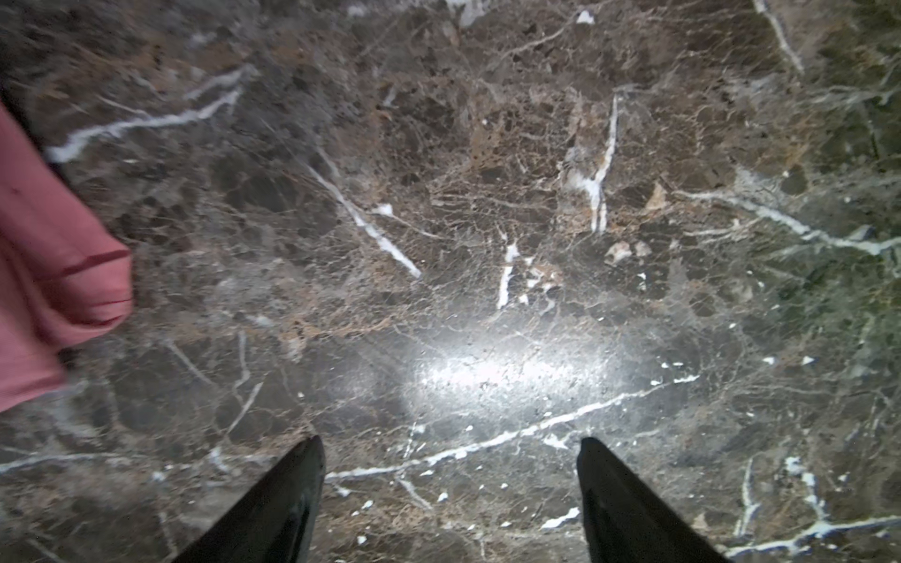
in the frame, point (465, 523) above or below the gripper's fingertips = Below.
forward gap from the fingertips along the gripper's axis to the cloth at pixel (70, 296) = 83 millimeters.
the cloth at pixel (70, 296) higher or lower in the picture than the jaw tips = Higher.
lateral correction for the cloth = 199 millimeters left.
